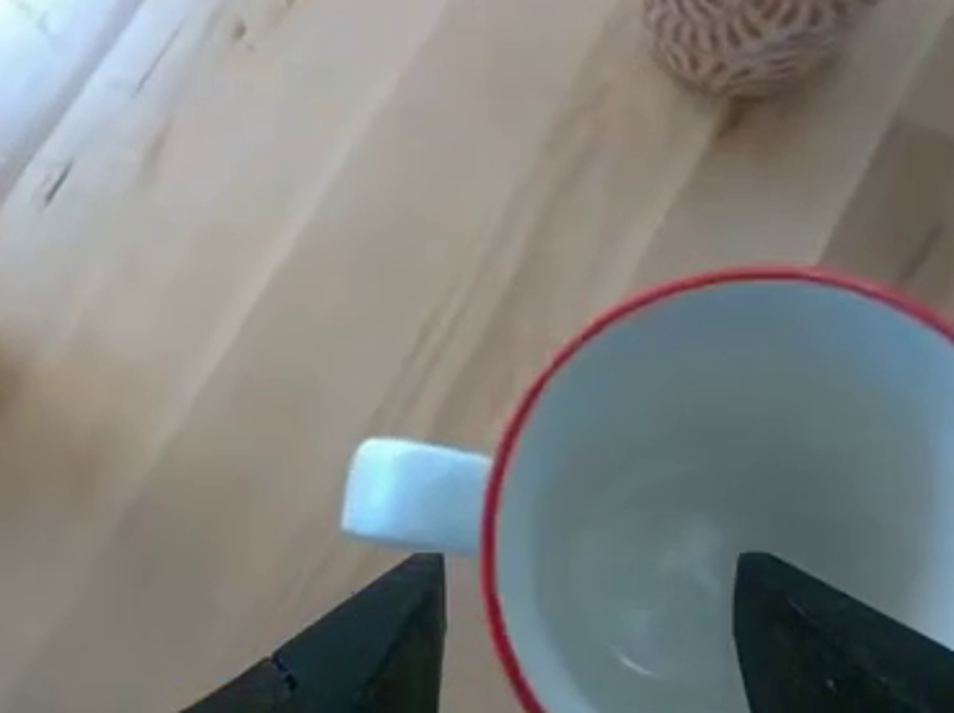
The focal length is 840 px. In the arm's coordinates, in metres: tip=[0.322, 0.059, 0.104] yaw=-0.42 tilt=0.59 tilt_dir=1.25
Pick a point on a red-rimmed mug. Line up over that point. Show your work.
Red-rimmed mug: at (763, 414)
Spot straight below the gripper: (594, 619)
Gap right in the image ≈ 0.030 m
Gap up in the image ≈ 0.033 m
Image right, in the arm's axes = (cos(yaw), sin(yaw)) = (cos(-0.42), sin(-0.42)) = (0.913, -0.408)
Image up, in the arm's axes = (-sin(yaw), cos(yaw)) = (0.408, 0.913)
Move = gap right * image right + gap up * image up = 0.030 * (0.913, -0.408) + 0.033 * (0.408, 0.913) = (0.041, 0.018) m
Target = tip + move = (0.322, 0.059) + (0.041, 0.018) = (0.363, 0.077) m
Distance to move = sqrt(0.041^2 + 0.018^2) = 0.045 m
Lined up already (within 0.02 m)? 0.045 >= 0.02, so no
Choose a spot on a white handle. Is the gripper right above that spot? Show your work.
White handle: at (412, 502)
Spot straight below the gripper: (594, 619)
Gap right in the image ≈ -0.029 m
Gap up in the image ≈ 0.016 m
Image right, in the arm's axes = (cos(yaw), sin(yaw)) = (cos(-0.42), sin(-0.42)) = (0.913, -0.408)
Image up, in the arm's axes = (-sin(yaw), cos(yaw)) = (0.408, 0.913)
Move = gap right * image right + gap up * image up = -0.029 * (0.913, -0.408) + 0.016 * (0.408, 0.913) = (-0.020, 0.026) m
Target = tip + move = (0.322, 0.059) + (-0.020, 0.026) = (0.302, 0.085) m
Distance to move = sqrt((-0.020)^2 + 0.026^2) = 0.033 m
Lined up (within 0.02 m)? 0.033 >= 0.02, so no
